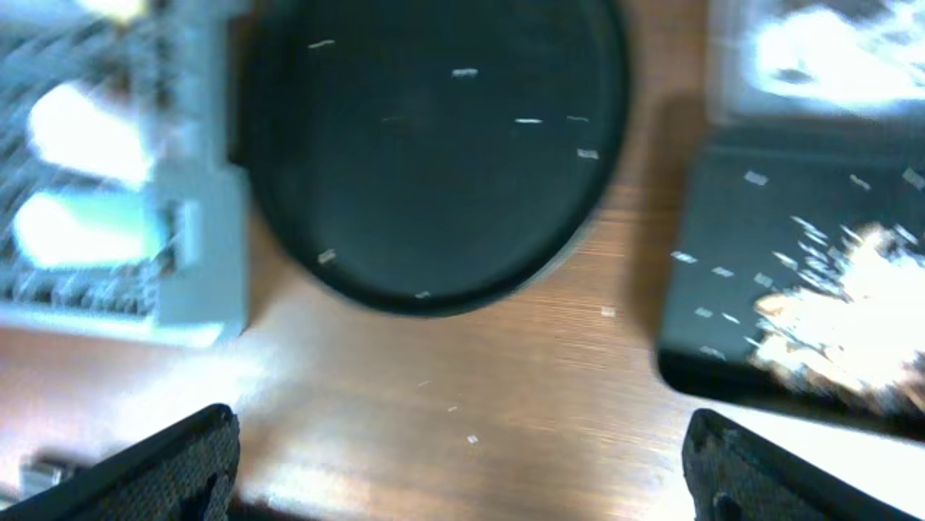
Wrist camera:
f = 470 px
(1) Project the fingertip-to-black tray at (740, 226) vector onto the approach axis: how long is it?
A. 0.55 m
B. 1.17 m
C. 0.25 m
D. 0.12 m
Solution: C
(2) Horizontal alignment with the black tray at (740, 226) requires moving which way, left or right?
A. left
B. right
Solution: B
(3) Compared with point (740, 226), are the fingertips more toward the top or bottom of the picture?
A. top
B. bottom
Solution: B
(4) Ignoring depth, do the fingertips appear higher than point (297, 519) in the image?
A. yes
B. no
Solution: A
